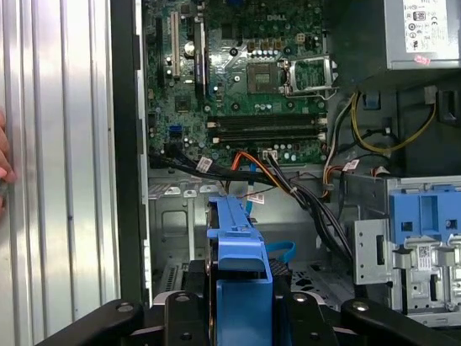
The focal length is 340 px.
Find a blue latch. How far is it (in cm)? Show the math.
Pixel: (437, 213)
Endpoints: (433, 189), (436, 238)
Size in the image = sqrt((436 - 433)^2 + (238 - 189)^2) = 49 px
Real size ≈ 4.7 cm
Depth = focal length * real size / size in the image = 340 * 4.7 / 49 = 32.6 cm
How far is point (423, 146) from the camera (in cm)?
40.6
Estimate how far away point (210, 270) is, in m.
0.139
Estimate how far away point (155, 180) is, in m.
0.459
